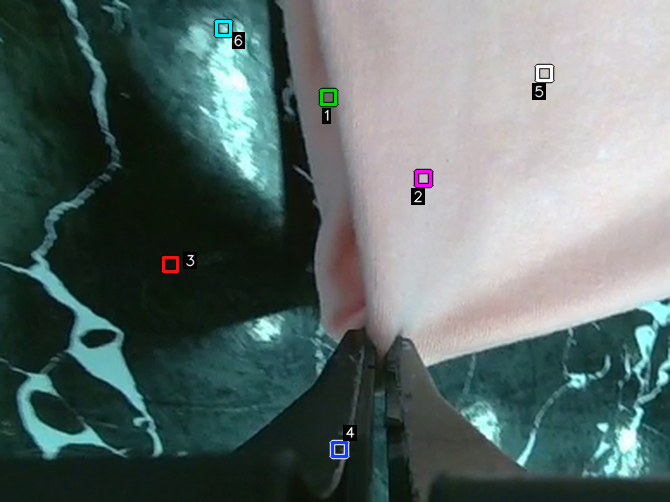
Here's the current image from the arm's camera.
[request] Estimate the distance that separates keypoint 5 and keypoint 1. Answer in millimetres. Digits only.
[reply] 52
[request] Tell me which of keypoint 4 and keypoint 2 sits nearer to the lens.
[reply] keypoint 4
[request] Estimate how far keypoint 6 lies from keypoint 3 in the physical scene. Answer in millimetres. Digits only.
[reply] 50
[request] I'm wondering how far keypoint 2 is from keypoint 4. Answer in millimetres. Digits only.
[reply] 82
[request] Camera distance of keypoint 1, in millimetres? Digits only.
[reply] 142
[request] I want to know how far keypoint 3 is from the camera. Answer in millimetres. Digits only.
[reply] 148
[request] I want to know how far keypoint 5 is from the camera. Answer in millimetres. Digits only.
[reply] 153
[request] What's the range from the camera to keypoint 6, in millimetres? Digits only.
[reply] 135
